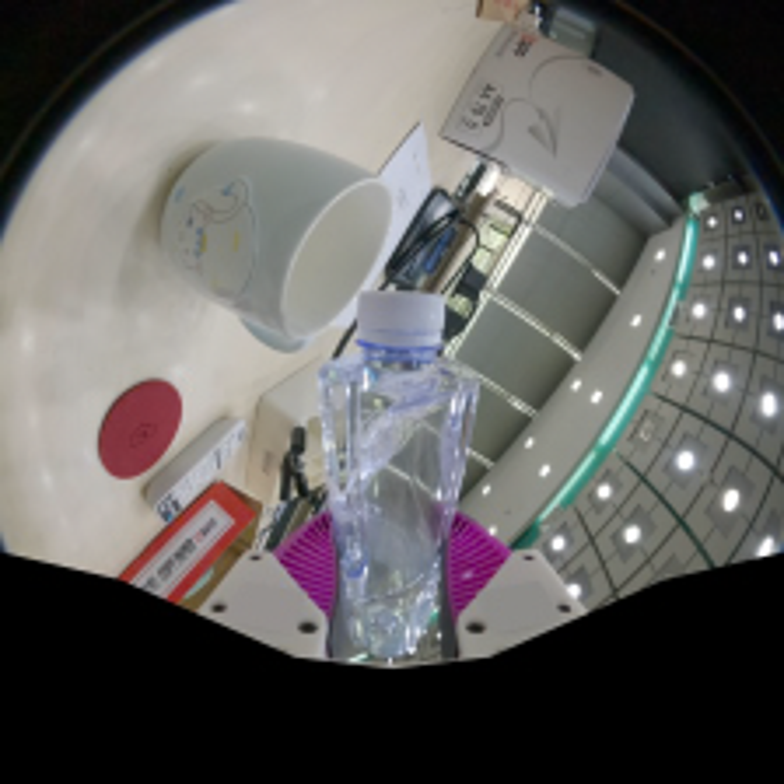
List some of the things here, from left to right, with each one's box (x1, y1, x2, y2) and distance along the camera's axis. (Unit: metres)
1. red cardboard box: [119, 483, 259, 602], 0.265 m
2. small white box: [144, 420, 248, 522], 0.243 m
3. white mug: [161, 136, 392, 350], 0.084 m
4. black cable: [332, 206, 480, 360], 0.507 m
5. white paper sheet: [332, 122, 434, 329], 0.331 m

